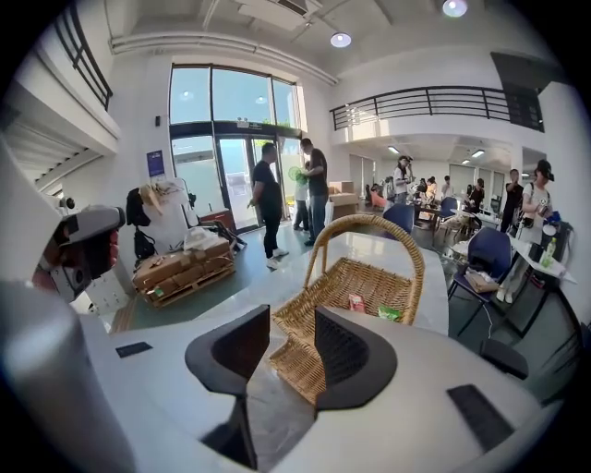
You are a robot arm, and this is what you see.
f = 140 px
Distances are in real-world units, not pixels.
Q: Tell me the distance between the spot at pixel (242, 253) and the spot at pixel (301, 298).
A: 2.47 m
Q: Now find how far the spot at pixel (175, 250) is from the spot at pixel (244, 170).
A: 2.39 m
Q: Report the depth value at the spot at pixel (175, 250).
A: 1.68 m
